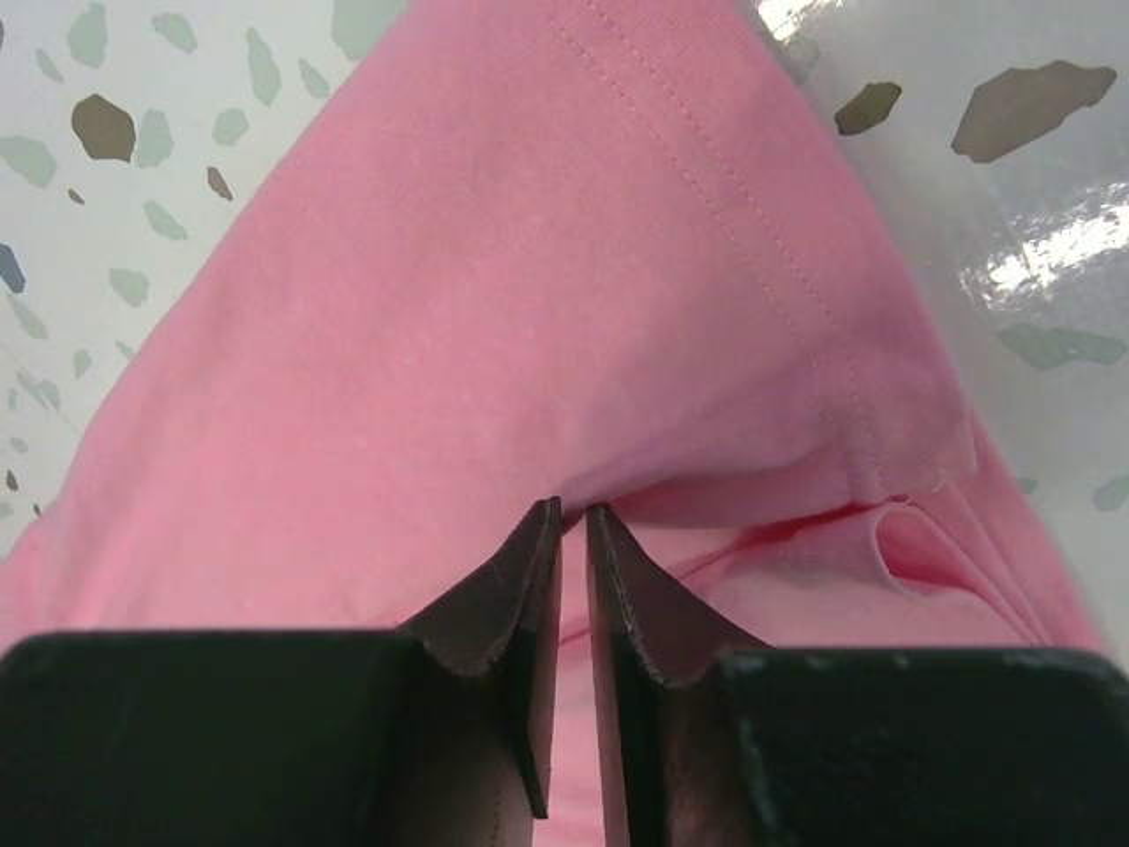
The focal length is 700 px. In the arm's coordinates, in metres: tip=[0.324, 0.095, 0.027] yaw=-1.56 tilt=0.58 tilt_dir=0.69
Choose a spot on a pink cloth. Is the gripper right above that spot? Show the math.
Pink cloth: at (570, 256)
Going straight down, the gripper lands at: (591, 494)
Error right in the picture ≈ -0.005 m
Error up in the picture ≈ 0.053 m
Picture right, in the arm's axes = (cos(yaw), sin(yaw)) = (cos(-1.56), sin(-1.56)) = (0.011, -1.000)
Picture up, in the arm's axes = (-sin(yaw), cos(yaw)) = (1.000, 0.011)
Move = error right * picture right + error up * picture up = -0.005 * (0.011, -1.000) + 0.053 * (1.000, 0.011) = (0.053, 0.006) m
New position = tip + move = (0.324, 0.095) + (0.053, 0.006) = (0.377, 0.101) m
Distance to move = sqrt(0.053^2 + 0.006^2) = 0.053 m
Lined up (within 0.02 m)? 0.053 >= 0.02, so no
